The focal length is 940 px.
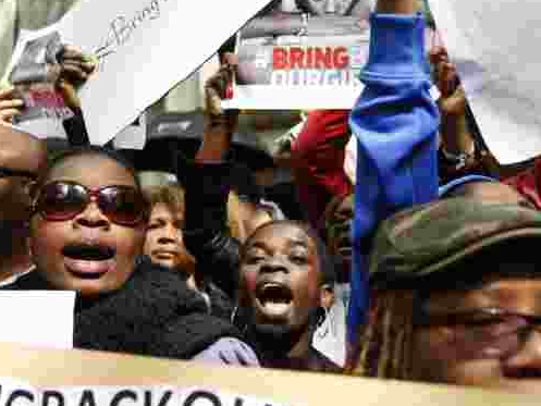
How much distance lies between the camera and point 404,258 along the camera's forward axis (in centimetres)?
147

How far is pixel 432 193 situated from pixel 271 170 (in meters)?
4.87

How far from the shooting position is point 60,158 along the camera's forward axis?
2543 millimetres

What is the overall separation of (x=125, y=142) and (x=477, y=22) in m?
2.27

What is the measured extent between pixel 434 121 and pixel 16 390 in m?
0.92

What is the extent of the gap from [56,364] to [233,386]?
0.97ft

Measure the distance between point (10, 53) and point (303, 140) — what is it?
1030 centimetres

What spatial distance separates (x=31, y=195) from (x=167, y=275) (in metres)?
0.56

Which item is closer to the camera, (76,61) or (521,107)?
(521,107)

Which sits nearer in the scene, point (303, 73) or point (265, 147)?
point (303, 73)

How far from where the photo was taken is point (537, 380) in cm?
132

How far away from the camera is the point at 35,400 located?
1.39 m

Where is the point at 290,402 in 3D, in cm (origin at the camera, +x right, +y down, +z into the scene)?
(3, 26, 126)

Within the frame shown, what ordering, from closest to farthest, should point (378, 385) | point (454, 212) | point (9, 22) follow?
point (378, 385)
point (454, 212)
point (9, 22)

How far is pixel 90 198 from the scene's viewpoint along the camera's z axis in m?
2.41

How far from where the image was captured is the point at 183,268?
3.87m

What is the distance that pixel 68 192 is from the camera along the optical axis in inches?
94.8

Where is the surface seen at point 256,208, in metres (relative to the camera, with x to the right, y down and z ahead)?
(-0.07, 0.02, 4.28)

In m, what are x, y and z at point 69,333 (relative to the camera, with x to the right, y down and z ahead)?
(-0.39, 0.25, 1.83)

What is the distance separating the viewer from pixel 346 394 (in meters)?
1.24

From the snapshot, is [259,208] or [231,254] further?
[259,208]

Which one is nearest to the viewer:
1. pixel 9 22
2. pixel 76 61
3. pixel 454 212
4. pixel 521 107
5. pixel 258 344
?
pixel 454 212

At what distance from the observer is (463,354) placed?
4.48ft
